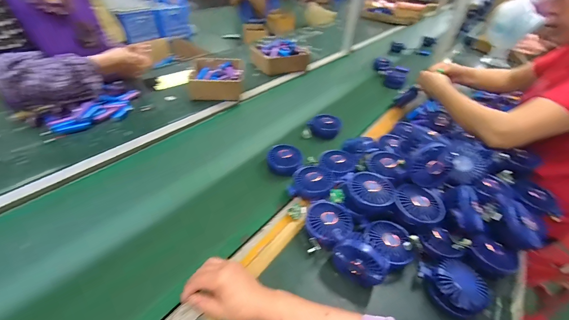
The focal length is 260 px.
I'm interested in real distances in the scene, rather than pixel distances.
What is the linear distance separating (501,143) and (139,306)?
960 millimetres

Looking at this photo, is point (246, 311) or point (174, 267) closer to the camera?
point (246, 311)

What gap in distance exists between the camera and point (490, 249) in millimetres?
478

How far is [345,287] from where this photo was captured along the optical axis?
0.454 m

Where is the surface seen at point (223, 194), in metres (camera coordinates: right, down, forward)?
(-0.174, 0.097, 0.737)

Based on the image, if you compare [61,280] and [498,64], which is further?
[498,64]

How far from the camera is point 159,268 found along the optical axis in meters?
0.618

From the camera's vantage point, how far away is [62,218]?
20.91 inches

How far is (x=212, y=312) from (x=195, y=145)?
46.2 centimetres

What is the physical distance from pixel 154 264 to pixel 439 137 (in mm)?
711

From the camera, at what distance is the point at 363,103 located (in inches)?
53.25

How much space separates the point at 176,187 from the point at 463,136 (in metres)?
0.767

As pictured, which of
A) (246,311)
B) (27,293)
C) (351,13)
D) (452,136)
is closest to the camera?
(246,311)

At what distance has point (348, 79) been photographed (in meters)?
1.482

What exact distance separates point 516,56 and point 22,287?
208.2 centimetres

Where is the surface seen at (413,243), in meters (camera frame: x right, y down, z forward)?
(0.224, 0.145, 0.452)

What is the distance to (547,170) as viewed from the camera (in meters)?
0.704

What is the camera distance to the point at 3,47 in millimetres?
643

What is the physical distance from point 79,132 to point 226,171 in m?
0.391

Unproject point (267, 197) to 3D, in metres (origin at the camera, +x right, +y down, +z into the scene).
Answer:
(-0.049, 0.108, 0.754)

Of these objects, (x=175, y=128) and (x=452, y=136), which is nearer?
(x=452, y=136)

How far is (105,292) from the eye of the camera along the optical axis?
20.63 inches

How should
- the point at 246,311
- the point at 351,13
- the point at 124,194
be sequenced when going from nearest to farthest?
1. the point at 246,311
2. the point at 124,194
3. the point at 351,13
